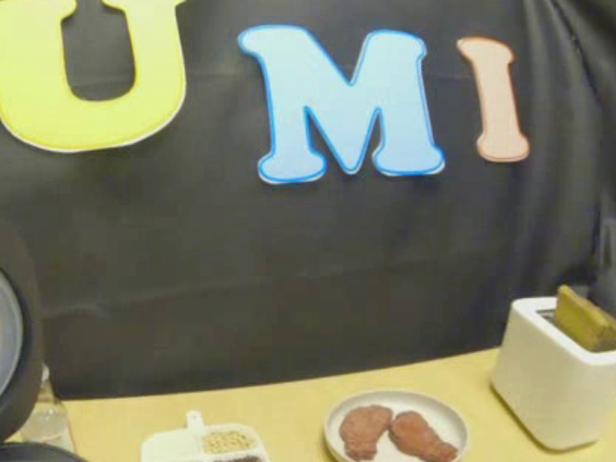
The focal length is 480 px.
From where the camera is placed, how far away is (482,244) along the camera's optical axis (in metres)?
0.98

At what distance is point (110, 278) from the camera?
679 mm

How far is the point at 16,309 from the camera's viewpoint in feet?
1.02

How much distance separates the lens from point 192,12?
698 mm

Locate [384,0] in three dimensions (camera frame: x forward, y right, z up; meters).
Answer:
(0.833, 0.198, 0.514)

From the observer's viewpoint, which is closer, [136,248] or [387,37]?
[136,248]

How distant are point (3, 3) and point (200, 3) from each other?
32.2 centimetres

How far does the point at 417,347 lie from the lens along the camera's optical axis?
94.2cm

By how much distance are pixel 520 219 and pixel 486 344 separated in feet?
1.07

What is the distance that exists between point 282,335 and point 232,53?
0.55m

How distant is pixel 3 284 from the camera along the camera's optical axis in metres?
0.29

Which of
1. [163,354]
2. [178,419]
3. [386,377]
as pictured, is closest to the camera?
[178,419]

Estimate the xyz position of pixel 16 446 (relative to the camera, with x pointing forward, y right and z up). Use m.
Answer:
(0.321, -0.251, -0.222)

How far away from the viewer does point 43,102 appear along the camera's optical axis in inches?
24.11

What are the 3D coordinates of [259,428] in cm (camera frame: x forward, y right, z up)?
(63.3, -5.6, -32.5)

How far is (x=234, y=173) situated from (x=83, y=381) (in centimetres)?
46.7

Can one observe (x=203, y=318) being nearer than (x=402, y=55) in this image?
Yes

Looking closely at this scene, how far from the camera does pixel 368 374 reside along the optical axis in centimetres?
81.5

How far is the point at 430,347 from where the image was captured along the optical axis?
3.138ft

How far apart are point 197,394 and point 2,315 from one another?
47.6 centimetres

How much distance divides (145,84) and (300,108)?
0.26 metres

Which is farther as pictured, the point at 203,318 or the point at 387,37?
the point at 387,37

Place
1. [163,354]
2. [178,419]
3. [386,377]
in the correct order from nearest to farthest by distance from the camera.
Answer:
1. [178,419]
2. [163,354]
3. [386,377]
